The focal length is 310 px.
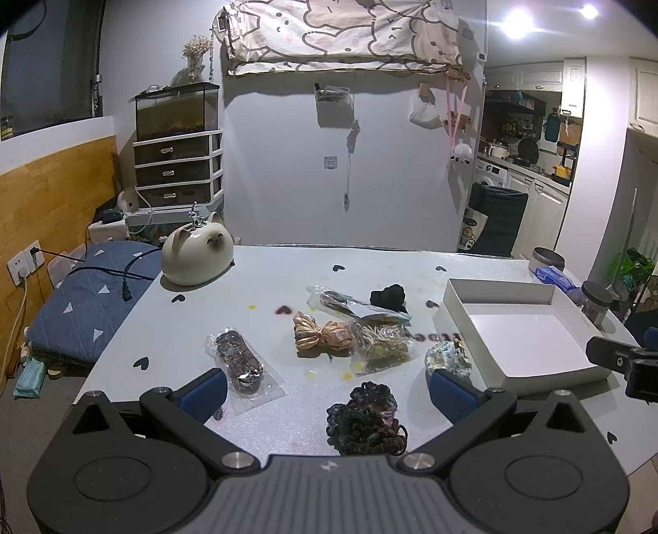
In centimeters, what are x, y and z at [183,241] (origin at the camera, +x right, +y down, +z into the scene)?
(-29.4, -11.9, 56.5)

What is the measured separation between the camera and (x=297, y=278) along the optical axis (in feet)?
2.159

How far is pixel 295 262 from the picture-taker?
0.717m

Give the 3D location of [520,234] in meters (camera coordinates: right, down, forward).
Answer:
(1.732, -0.592, 2.321)

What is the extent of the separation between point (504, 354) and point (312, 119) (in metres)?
1.136

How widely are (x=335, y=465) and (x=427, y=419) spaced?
0.360 metres

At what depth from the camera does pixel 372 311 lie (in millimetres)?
502

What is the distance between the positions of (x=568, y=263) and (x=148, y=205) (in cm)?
255.2

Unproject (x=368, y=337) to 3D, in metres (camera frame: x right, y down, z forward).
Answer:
(0.061, 0.055, 0.456)

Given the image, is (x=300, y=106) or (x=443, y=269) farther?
(x=300, y=106)

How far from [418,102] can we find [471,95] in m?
0.262

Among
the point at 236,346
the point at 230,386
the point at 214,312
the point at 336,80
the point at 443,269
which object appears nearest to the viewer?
the point at 230,386

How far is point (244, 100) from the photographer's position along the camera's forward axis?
1.051 meters

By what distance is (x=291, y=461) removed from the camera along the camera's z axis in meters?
0.060

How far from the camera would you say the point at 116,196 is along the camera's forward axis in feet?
3.735

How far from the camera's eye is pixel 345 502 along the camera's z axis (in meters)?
0.048

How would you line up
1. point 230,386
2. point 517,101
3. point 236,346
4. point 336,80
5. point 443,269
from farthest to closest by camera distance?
point 517,101 > point 336,80 > point 443,269 > point 236,346 > point 230,386

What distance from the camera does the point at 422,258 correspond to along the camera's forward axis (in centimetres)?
77.4

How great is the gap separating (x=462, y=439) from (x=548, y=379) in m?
0.439

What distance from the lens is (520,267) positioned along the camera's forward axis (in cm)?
77.9

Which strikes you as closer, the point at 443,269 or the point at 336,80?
the point at 443,269

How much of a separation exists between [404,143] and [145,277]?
3.743 ft

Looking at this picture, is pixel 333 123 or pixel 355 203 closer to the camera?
pixel 333 123
